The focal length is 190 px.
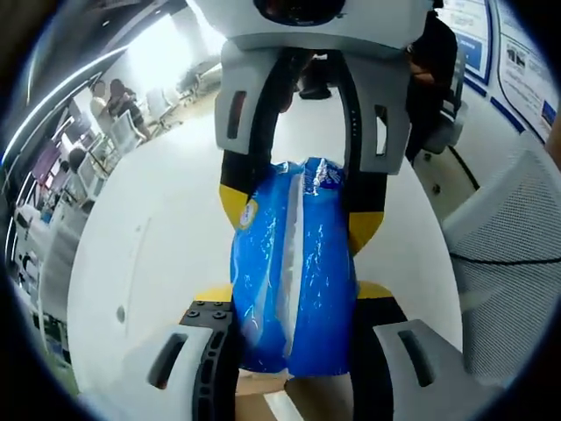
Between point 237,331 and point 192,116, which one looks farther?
point 192,116

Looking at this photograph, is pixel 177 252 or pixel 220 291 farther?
pixel 177 252

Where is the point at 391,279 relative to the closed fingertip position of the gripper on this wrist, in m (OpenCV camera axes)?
(0.132, 0.044, 0.069)

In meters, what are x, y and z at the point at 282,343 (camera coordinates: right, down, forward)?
(-0.002, 0.057, 0.061)

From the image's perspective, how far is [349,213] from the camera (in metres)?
0.096

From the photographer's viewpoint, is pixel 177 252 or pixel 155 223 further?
pixel 155 223

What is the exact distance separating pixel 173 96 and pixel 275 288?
4.162m

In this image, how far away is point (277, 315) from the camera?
0.068m

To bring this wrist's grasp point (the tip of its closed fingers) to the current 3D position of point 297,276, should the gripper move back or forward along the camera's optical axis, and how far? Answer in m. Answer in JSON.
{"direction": "back", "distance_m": 0.047}

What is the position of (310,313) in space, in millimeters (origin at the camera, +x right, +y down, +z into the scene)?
(9, 45, 67)

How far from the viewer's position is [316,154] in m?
0.343

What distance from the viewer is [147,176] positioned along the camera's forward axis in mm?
457

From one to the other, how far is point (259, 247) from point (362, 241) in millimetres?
60

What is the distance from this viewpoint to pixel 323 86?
0.504 metres

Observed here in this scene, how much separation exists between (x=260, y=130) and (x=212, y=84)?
4380 mm

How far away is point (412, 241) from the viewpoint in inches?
8.39

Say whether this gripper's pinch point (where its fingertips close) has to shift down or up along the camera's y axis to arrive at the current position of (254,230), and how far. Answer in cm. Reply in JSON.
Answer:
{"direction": "up", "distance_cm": 3.7}

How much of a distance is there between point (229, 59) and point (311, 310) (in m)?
0.124

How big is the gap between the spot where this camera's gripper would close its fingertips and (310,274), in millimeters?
53

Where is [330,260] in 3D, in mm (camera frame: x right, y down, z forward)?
(19, 26, 80)

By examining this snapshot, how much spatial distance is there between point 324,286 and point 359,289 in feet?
0.095

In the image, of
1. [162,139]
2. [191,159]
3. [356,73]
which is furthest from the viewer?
[162,139]

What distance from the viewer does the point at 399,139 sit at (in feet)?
0.240

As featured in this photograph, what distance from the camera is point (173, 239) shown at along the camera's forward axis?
296 mm

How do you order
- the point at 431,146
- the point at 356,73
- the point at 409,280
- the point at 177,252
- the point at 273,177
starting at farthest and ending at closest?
the point at 431,146, the point at 177,252, the point at 409,280, the point at 273,177, the point at 356,73

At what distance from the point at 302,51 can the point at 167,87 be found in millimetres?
4005

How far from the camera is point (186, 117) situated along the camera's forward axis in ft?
9.128
